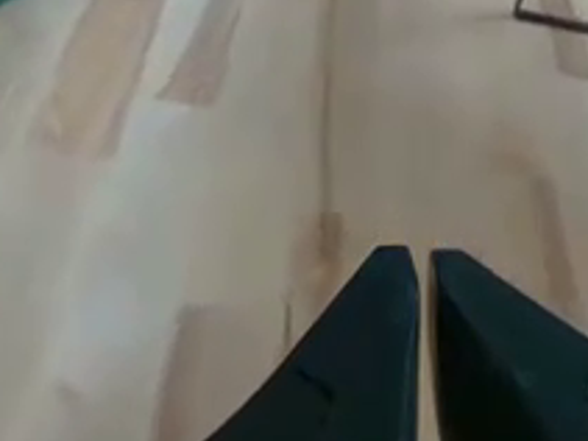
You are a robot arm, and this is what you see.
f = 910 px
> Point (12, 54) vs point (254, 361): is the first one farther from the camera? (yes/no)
yes
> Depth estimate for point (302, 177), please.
442 millimeters
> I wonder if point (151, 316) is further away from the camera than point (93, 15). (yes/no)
no
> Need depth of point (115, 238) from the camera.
399 millimeters
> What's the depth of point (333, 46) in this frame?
526 millimeters
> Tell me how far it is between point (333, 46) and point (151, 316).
222 millimeters
